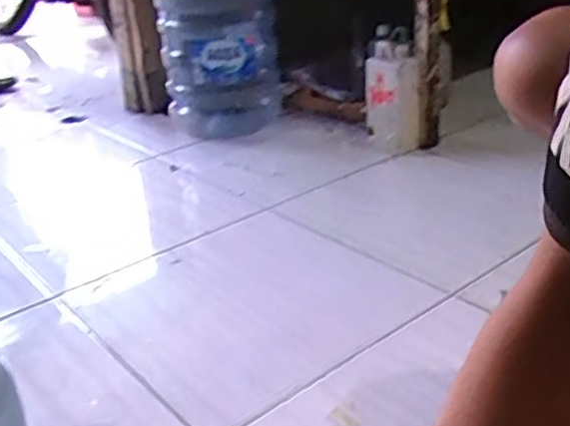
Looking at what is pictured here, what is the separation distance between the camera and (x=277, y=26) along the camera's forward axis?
1.504 meters

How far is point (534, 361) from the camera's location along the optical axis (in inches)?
14.12

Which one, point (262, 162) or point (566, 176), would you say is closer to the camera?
point (566, 176)

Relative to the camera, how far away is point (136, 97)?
5.116ft

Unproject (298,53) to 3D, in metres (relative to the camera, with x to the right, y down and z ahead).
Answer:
(0.033, -0.374, 1.563)

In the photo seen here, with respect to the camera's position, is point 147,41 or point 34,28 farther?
point 34,28

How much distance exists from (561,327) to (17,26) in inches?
99.40

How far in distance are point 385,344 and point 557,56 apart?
41.0 centimetres

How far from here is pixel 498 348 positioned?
1.212ft

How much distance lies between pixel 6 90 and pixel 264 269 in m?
1.119

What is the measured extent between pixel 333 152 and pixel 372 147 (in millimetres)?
77

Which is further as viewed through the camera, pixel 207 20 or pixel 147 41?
pixel 147 41

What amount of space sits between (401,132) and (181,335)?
63.6 centimetres

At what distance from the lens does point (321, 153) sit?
4.358 feet

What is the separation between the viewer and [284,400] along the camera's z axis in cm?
74.2

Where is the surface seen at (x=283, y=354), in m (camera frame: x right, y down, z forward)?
(-0.003, 0.178, 0.852)

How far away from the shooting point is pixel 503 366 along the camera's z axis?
36.4 cm

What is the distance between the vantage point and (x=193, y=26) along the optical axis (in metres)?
1.290

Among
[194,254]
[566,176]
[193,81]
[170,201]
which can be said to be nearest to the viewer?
[566,176]

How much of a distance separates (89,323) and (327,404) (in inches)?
13.53

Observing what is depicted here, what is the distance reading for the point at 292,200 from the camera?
3.888ft

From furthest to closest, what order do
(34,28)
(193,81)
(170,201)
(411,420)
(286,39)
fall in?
(34,28) > (286,39) > (193,81) > (170,201) > (411,420)

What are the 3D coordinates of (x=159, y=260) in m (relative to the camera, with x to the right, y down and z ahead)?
(-0.191, 0.072, 1.016)
